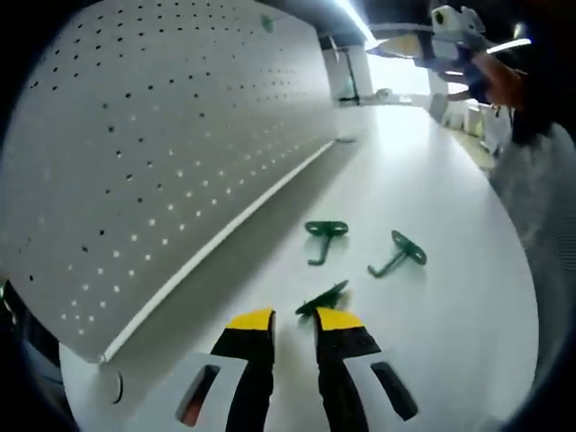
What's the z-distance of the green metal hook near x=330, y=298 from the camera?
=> about 5 in
